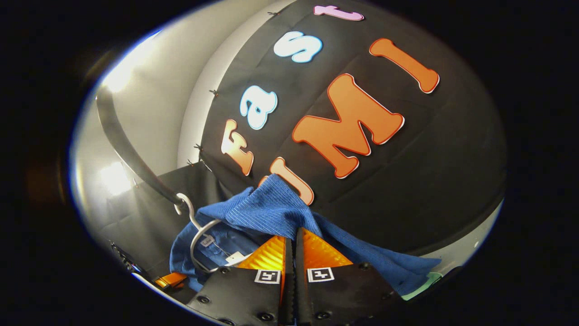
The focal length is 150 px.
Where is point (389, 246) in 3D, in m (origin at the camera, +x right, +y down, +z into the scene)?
(0.619, 0.569, 0.609)

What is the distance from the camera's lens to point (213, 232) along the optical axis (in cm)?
19.4

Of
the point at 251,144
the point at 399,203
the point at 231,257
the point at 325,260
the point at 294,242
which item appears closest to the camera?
the point at 325,260

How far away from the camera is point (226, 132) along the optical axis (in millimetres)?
840

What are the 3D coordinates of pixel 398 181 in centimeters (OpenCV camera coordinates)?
(44.7, 6.9, 47.6)

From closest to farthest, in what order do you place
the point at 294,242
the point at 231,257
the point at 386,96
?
the point at 294,242 → the point at 231,257 → the point at 386,96

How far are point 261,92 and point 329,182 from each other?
58.7cm

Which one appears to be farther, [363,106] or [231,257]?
[363,106]

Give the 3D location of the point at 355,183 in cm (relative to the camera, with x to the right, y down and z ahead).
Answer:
(27.5, 8.2, 56.8)

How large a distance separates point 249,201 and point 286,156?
0.534 m

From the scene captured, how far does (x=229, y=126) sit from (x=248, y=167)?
321 millimetres

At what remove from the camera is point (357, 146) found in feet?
1.649

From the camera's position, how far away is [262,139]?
0.710 meters

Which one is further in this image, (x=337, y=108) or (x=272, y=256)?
(x=337, y=108)

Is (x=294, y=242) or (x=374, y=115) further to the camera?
(x=374, y=115)

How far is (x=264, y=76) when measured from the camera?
57.9 centimetres

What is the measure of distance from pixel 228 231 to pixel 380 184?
1.895 ft

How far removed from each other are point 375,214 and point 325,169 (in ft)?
1.196

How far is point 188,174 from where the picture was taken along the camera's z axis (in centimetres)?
99.1

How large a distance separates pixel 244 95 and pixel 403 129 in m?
0.773

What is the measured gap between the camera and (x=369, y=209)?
58.9 centimetres

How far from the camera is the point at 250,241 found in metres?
0.201

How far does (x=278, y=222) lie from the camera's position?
0.423 ft
